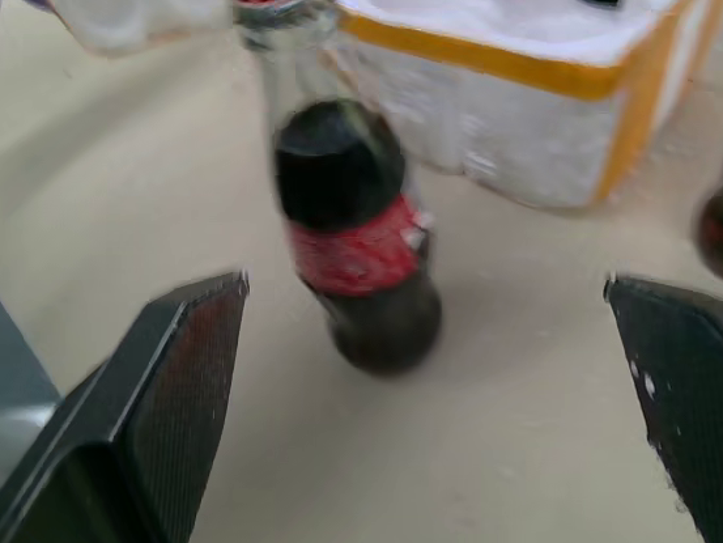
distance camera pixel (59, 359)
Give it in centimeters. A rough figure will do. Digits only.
30

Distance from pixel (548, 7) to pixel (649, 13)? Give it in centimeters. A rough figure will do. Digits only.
6

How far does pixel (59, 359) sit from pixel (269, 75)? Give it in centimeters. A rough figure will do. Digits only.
24

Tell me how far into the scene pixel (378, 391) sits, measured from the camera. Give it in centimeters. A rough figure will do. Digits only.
25

